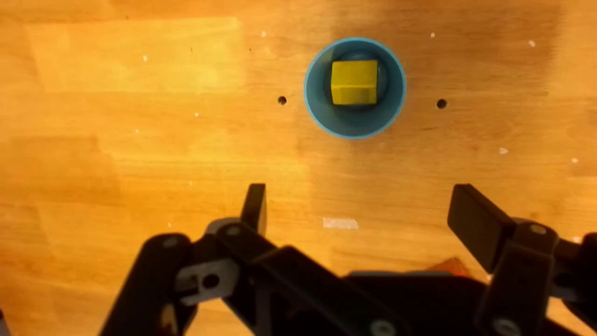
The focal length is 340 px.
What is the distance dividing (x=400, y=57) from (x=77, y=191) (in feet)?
1.546

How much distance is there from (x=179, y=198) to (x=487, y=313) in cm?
43.5

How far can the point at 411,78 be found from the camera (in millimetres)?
344

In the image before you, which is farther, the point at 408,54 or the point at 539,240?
the point at 408,54

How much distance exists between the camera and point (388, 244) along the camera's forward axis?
0.409 meters

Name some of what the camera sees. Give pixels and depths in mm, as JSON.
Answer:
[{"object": "pale strip", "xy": [340, 223], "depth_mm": 415}, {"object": "yellow block", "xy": [354, 73], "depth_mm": 321}]

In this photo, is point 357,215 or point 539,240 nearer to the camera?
point 539,240

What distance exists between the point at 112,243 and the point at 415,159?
44.7 centimetres

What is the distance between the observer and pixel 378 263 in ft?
1.379

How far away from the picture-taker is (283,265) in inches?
3.53

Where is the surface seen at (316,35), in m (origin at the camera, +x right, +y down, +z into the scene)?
(0.018, -0.138, 0.352)

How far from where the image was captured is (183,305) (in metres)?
0.108

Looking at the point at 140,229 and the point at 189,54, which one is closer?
the point at 189,54

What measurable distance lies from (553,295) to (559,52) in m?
0.287

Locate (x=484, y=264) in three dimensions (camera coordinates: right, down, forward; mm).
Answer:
(73, 37, 134)

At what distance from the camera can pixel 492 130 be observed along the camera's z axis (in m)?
0.343

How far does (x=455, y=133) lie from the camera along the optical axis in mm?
352

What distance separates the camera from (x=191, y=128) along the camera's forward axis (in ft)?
1.382
